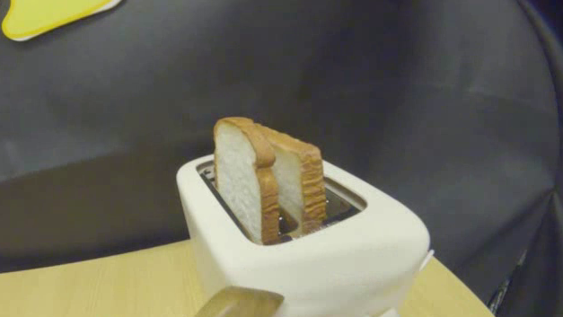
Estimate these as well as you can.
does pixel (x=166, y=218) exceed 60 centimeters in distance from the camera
Nope.
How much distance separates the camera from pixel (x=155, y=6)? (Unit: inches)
~9.7 inches.
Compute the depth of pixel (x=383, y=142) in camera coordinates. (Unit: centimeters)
~42.9 centimeters.
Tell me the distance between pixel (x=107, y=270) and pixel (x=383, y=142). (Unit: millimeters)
~447 millimeters.
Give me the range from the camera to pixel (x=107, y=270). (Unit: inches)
~12.5 inches.
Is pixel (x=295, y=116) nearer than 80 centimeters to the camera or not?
Yep.
